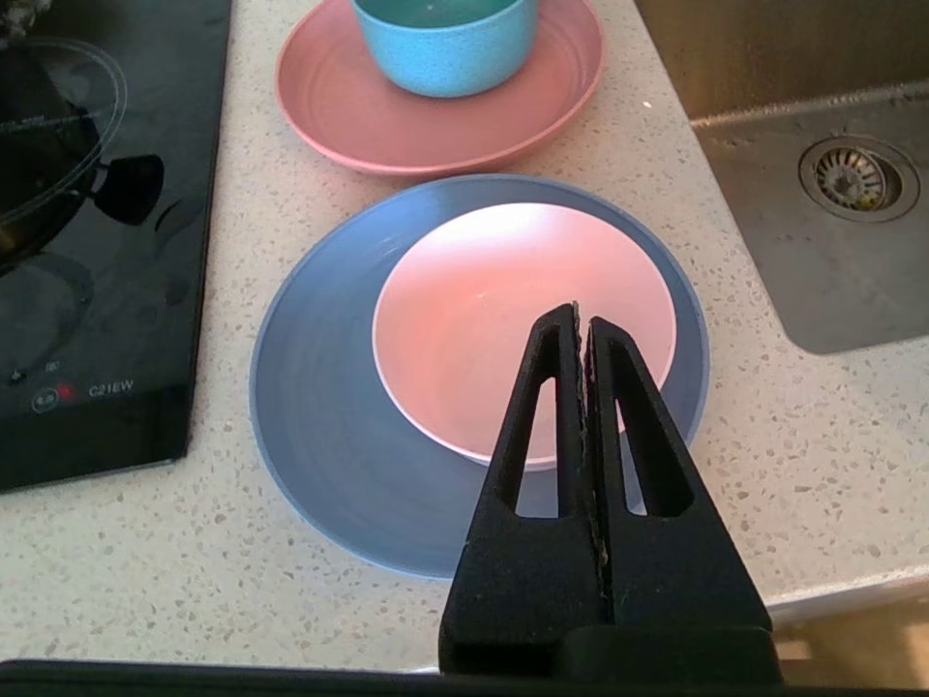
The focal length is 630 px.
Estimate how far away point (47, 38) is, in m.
0.428
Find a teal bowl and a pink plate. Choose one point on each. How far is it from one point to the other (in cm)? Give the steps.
Teal bowl: at (450, 46), depth ≈ 33.7 cm
Pink plate: at (519, 257), depth ≈ 28.4 cm
Offset across the image ≈ 13.0 cm
Depth offset = 33.7 − 28.4 = 5.3 cm
Total distance = √(offset across the image² + depth offset²) = √(13.0² + 5.3²) = 14.0 cm
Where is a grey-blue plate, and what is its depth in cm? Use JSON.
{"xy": [381, 487], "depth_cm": 26.1}
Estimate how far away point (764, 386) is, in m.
0.284
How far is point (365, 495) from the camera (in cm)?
25.7
